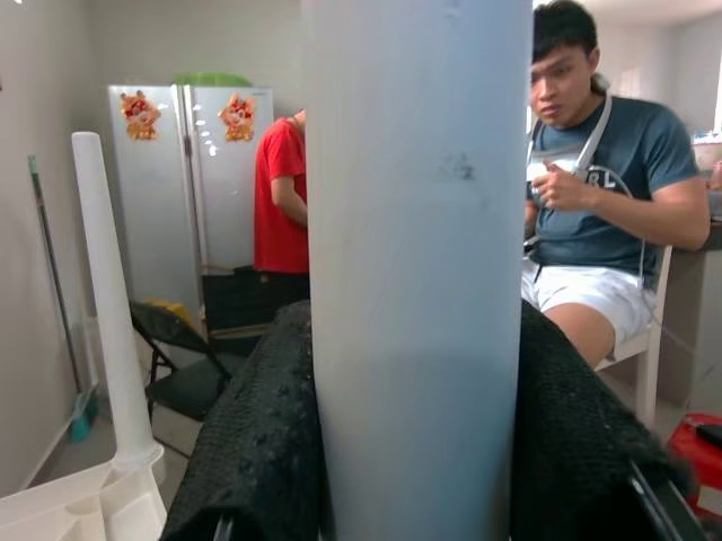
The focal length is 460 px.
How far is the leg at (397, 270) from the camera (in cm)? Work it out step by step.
True size ≈ 2.9 cm
Opposite edges: (311, 270), (519, 270)
Apparent size = 519 - 311 = 208 px
Distance = focal length * true size / apparent size = 460 * 2.9 / 208 = 6.4 cm
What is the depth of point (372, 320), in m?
0.061
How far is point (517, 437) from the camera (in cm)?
6.5
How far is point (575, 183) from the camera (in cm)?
96.6
